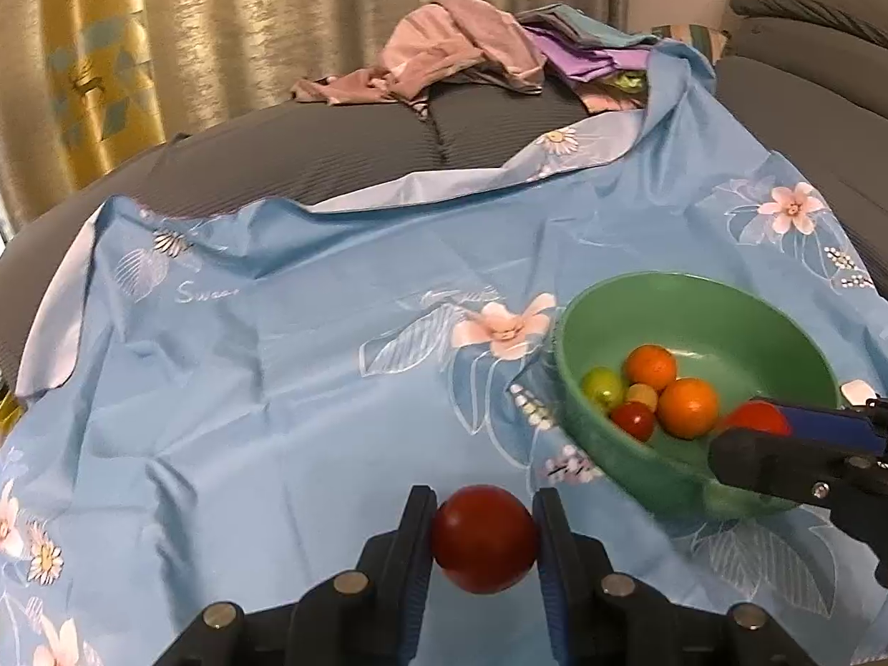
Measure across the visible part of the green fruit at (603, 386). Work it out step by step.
Physical size ≈ 3.4 cm
Edge pixels: (588, 371), (620, 404)
Apparent size = √((620 − 588)² + (404 − 371)²) = 46 px
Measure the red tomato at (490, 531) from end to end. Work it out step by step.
Physical size ≈ 2.6 cm
Edge pixels: (447, 575), (521, 502)
Apparent size = √((521 − 447)² + (575 − 502)²) = 104 px
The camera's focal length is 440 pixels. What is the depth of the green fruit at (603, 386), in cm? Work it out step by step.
Distance = focal length × physical size / apparent size = 440 × 3.4 / 46 = 32.5 cm
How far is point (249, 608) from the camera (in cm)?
22.2
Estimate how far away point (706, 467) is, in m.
0.281
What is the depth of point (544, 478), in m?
0.276
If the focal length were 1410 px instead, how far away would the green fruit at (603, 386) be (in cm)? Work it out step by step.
Distance = focal length × physical size / apparent size = 1410 × 3.4 / 46 = 104.2 cm
